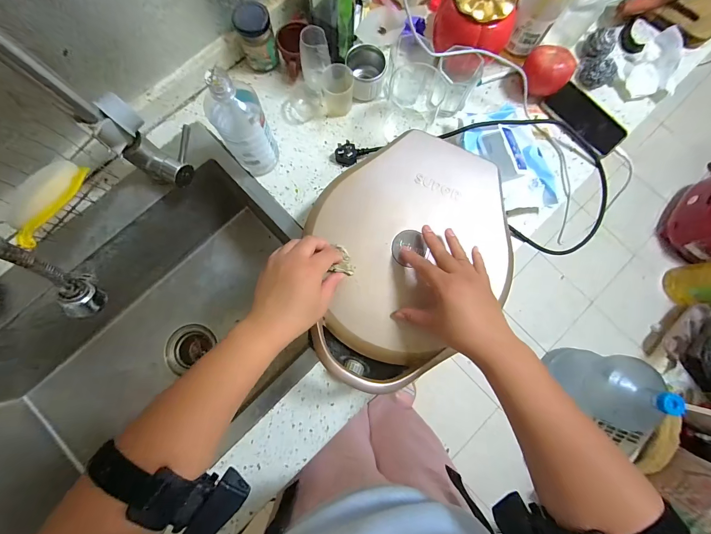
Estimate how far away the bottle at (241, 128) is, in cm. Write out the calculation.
Opposite edges: (208, 70), (273, 169)
True span ≈ 17.1 cm
Span in pixels = √((273 - 208)² + (169 - 70)²) = 118 px
Focal length ≈ 300 px
Depth = focal length · true span / span in pixels = 300 · 17.1 / 118 = 43.5 cm
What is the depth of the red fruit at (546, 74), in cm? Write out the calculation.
Opposite edges: (522, 67), (576, 67)
True span ≈ 9.4 cm
Span in pixels = 576 - 522 = 54 px
Depth = focal length · true span / span in pixels = 300 · 9.4 / 54 = 52.2 cm
